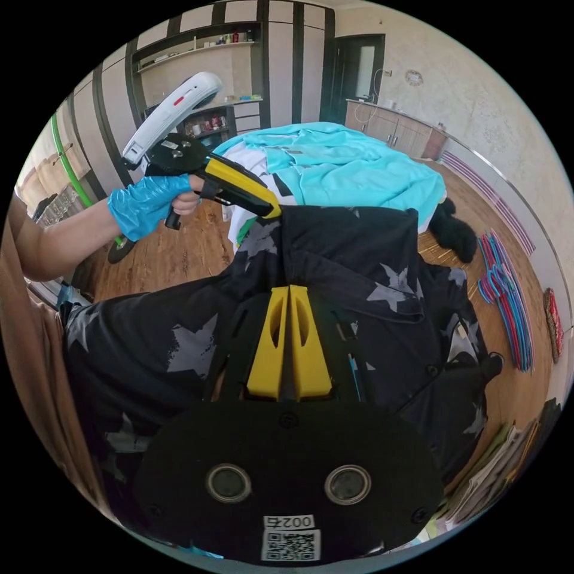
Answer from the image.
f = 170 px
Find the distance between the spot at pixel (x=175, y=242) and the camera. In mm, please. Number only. 1099
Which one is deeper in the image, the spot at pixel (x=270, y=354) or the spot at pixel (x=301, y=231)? spot at pixel (x=301, y=231)
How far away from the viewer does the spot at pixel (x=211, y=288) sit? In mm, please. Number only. 227
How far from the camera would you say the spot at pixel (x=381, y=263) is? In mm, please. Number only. 230
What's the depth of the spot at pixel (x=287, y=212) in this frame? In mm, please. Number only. 229
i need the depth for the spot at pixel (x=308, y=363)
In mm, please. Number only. 68
